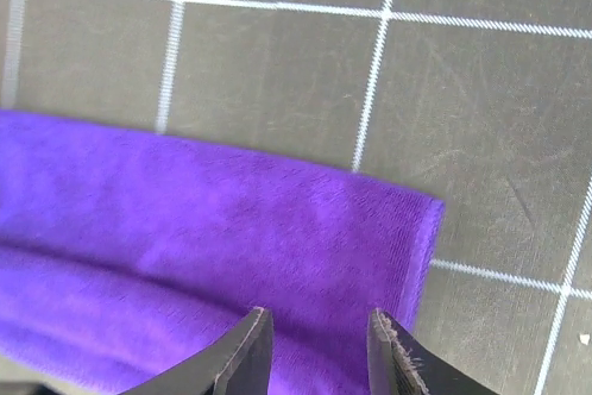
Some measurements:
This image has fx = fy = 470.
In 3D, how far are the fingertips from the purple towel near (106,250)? 15.0 centimeters
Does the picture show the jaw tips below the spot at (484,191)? yes
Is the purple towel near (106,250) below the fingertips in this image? no
